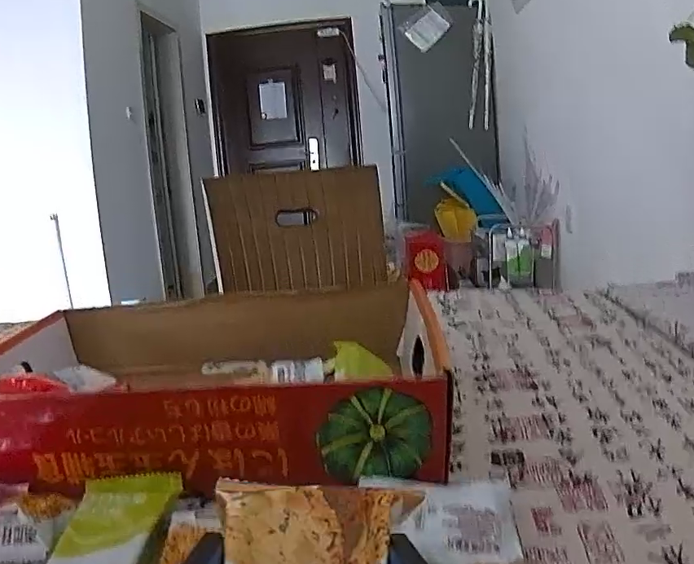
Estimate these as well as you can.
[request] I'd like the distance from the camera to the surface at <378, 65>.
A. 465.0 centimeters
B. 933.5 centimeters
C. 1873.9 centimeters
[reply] A
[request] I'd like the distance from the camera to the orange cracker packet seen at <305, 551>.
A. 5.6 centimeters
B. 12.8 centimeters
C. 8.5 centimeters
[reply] B
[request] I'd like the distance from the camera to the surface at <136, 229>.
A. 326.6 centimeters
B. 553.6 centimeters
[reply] A
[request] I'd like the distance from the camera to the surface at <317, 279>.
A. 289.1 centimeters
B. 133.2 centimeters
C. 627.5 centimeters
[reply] B
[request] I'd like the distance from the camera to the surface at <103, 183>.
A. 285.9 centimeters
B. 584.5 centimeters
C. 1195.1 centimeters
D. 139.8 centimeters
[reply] A
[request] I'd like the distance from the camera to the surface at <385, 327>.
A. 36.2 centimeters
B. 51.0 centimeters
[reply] B
